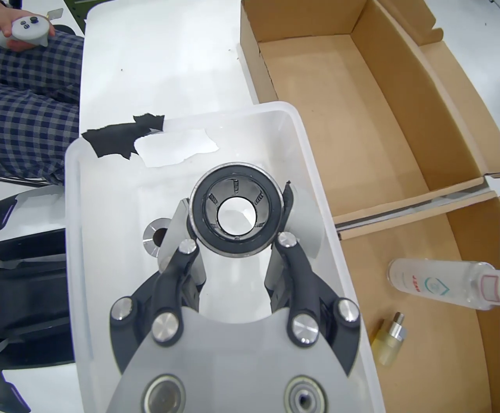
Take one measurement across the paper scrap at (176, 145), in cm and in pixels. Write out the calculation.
Physical span ≈ 7.0 cm
Endpoints: (139, 155), (209, 137)
Span in the image = sqrt((209 - 139)^2 + (155 - 137)^2) = 72 px
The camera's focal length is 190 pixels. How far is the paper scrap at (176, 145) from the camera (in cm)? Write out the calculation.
Depth = focal length * physical span / span in the image = 190 * 7.0 / 72 = 18.5 cm
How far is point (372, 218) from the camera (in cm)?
16.9
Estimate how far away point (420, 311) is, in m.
0.21
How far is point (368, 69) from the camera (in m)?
0.29
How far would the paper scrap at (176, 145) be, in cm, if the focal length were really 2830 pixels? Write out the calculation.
Depth = focal length * physical span / span in the image = 2830 * 7.0 / 72 = 275.1 cm
